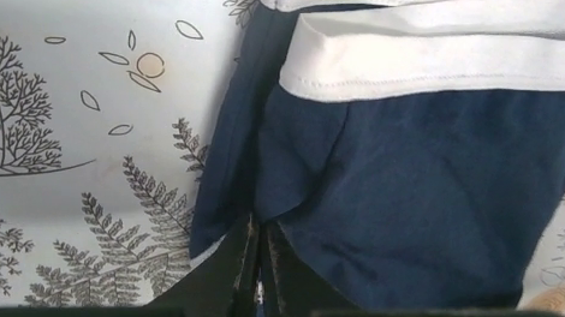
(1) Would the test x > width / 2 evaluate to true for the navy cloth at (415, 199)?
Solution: yes
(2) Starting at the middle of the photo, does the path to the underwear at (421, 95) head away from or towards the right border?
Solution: towards
